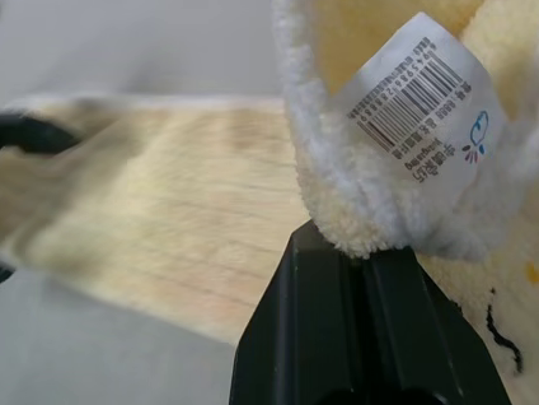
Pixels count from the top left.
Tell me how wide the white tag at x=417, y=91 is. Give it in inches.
About 1.1 in
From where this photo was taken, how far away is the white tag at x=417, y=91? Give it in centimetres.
About 8.8 cm
